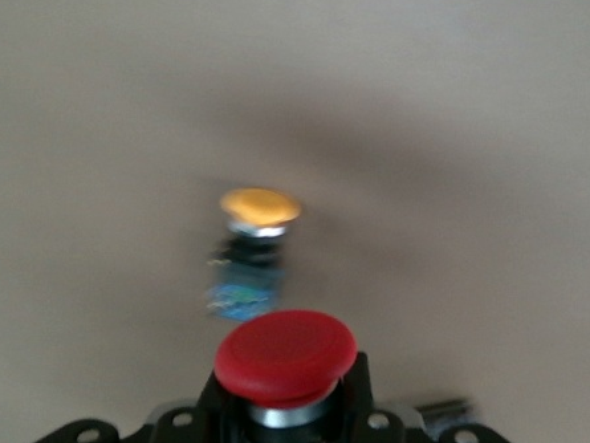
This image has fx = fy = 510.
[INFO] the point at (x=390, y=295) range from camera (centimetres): 34
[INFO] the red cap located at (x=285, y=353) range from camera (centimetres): 15
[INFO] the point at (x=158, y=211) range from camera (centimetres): 34
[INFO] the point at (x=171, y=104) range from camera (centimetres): 32
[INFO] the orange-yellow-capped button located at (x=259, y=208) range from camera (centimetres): 30
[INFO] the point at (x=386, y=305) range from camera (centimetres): 34
